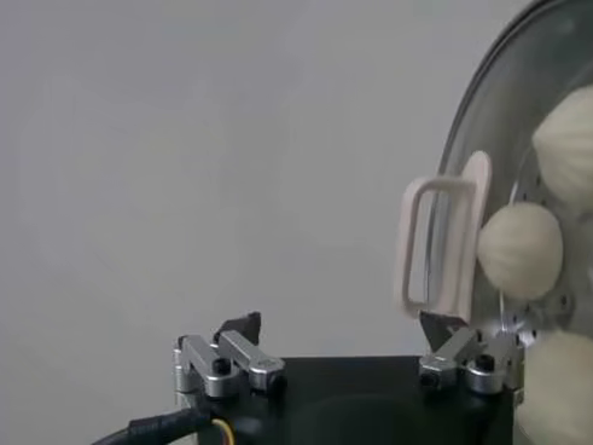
Q: Need depth of point (170, 142) from the camera. Use cm. No need to be exact.
A: 59
Q: whether point (478, 35) is farther from the viewer than point (506, 282)
(yes/no)
A: Yes
Q: Please report the distance between the lens and point (17, 227). Use cm. No need to be exact.
A: 60
Q: What's the distance to point (233, 266) from the camera position? Use cm. No need to be exact.
A: 61
Q: Measure the straight-line distance from point (73, 159) to point (506, 282). Use cm. No need to be exact.
A: 59
Q: Distance of point (109, 238) from camera < 30cm? (yes/no)
A: No
Q: Find the distance between point (73, 159) and the camera. Use cm. No need to be exact.
A: 59
Q: Point (17, 227) to point (109, 238), how far? Use cm. No need to be exact.
A: 13
